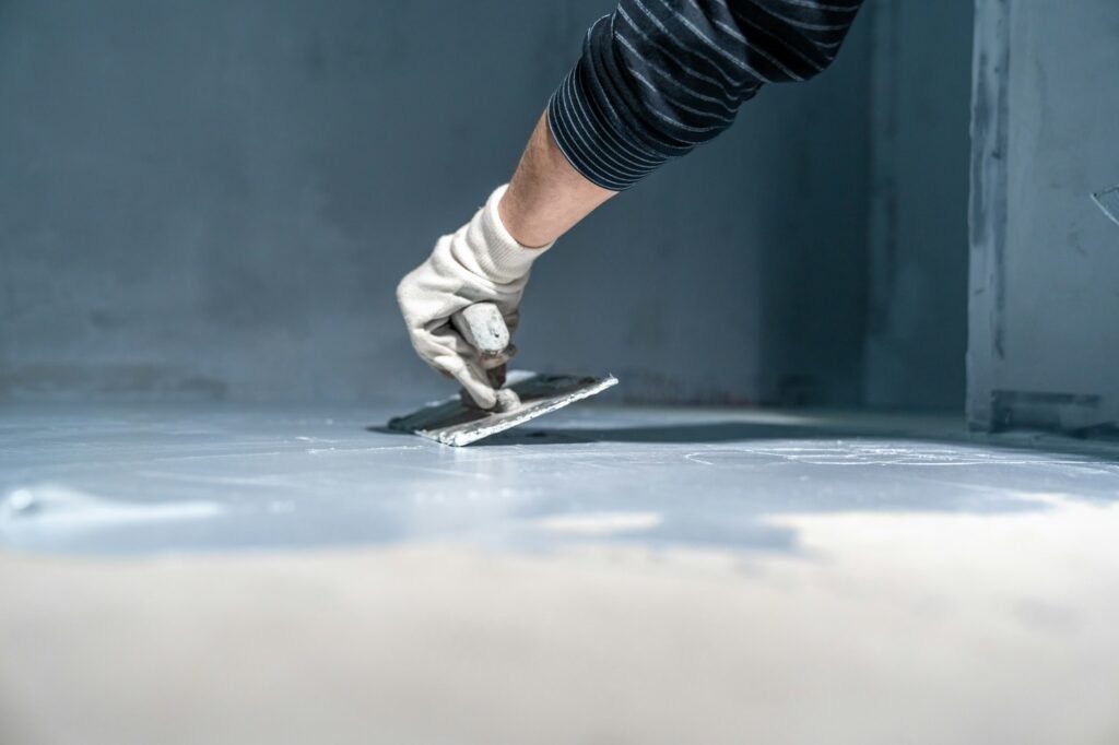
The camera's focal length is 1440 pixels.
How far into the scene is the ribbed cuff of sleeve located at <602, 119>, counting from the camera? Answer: around 1.24 m
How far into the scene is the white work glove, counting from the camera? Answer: around 1.40 m
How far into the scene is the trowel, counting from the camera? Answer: around 1.53 m
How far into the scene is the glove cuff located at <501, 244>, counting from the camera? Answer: around 1.38 m
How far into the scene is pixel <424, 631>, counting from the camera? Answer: around 0.85 m
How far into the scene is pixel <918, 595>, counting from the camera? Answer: around 0.88 m
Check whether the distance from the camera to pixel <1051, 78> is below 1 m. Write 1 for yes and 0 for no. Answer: 0
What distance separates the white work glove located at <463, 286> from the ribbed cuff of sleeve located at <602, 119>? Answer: around 0.25 m
